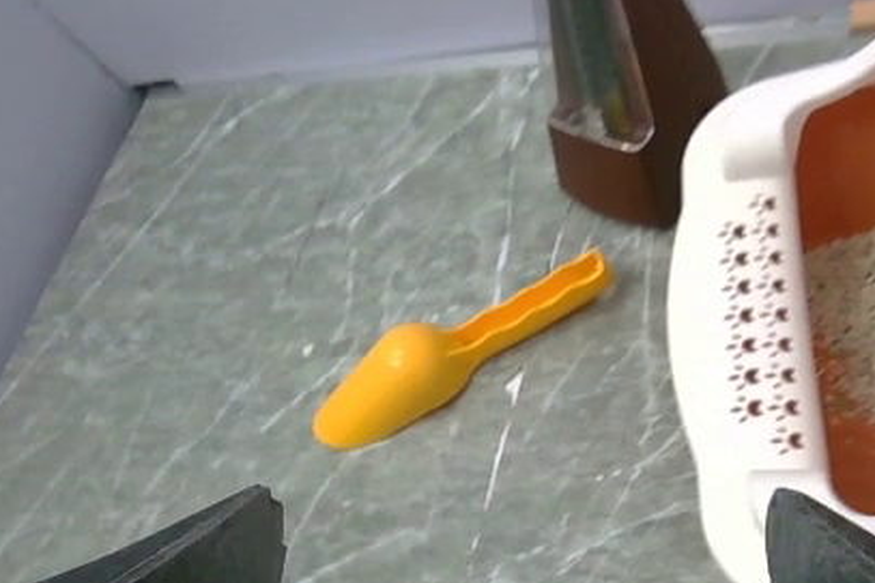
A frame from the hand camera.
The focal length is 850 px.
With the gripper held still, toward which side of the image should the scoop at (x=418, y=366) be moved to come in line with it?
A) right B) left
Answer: A) right
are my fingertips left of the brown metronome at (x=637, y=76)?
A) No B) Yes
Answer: B) Yes
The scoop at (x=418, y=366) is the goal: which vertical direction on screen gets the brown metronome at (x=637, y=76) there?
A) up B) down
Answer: B) down
